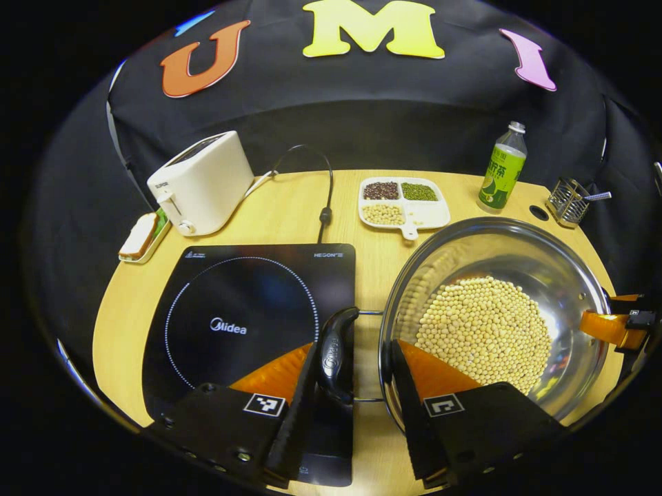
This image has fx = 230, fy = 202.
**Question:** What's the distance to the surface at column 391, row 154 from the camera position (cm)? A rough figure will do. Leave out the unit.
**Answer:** 49

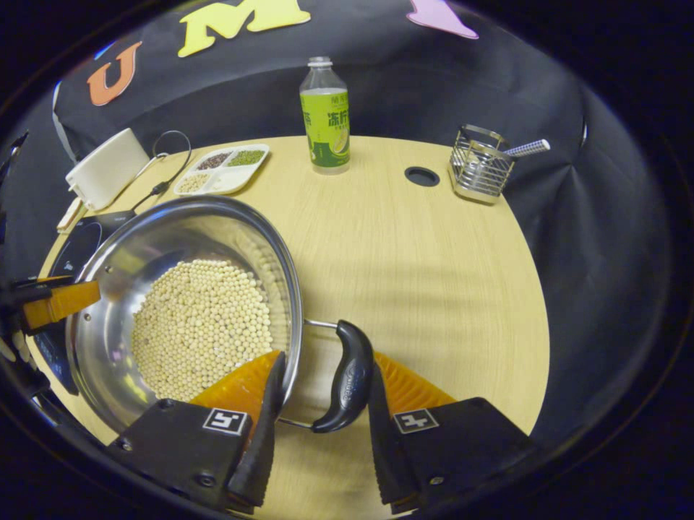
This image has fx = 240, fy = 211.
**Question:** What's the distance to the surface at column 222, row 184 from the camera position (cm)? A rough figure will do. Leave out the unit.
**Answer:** 32

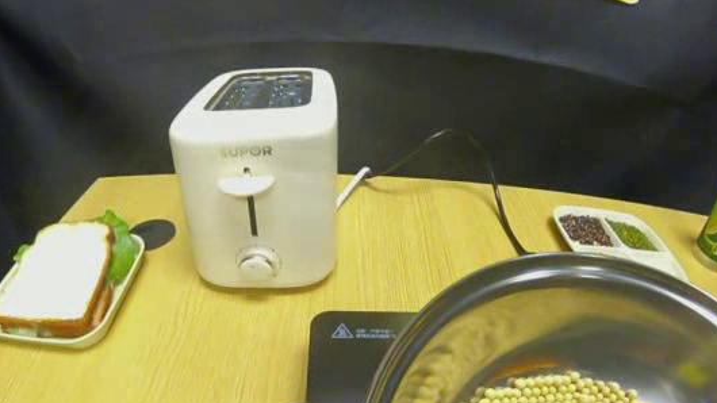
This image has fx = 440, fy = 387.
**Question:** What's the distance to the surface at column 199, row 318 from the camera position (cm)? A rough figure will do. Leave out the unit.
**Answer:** 30

